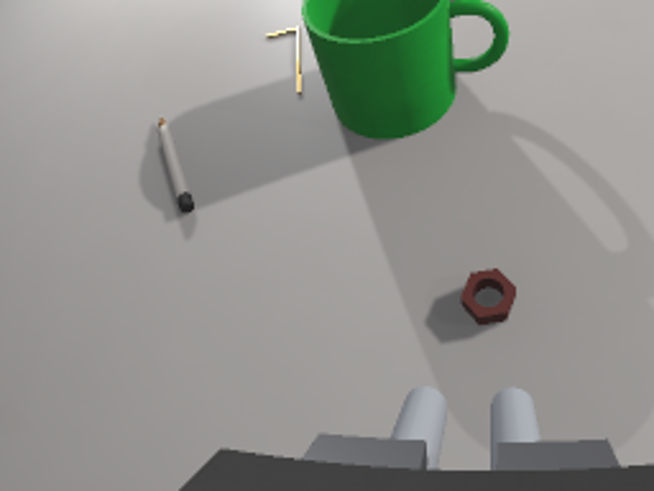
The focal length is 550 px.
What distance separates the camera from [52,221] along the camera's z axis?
0.413 metres

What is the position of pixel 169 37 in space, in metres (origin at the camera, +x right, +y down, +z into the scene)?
(-0.157, -0.187, 0.486)

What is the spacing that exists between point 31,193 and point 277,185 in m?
0.238

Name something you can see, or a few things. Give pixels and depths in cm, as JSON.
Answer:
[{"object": "pen", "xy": [174, 167], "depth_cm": 38.5}, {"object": "nut", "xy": [489, 282], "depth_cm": 28.6}, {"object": "mug", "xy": [402, 65], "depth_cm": 30.2}, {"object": "hex key", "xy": [297, 54], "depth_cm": 41.9}]

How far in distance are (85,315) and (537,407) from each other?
0.963ft

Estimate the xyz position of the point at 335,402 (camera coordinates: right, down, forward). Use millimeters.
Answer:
(2, 83, 288)

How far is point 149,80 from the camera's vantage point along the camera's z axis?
461mm

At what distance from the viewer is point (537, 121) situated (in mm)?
334

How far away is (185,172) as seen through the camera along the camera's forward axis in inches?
15.52

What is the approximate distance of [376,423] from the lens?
276 millimetres

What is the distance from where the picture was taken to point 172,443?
302 mm

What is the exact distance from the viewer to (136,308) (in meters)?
0.351

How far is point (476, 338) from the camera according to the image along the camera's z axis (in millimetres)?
281
